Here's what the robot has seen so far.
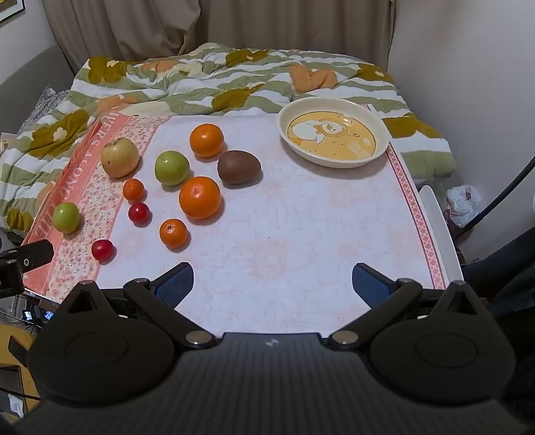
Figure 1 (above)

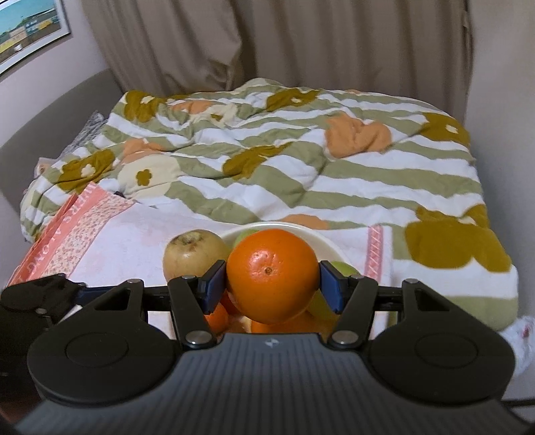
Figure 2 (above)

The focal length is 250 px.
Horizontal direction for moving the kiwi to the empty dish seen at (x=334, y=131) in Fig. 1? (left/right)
right
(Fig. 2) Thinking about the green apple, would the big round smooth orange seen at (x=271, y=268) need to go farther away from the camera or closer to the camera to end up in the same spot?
farther
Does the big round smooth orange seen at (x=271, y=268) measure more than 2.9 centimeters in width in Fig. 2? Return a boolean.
true
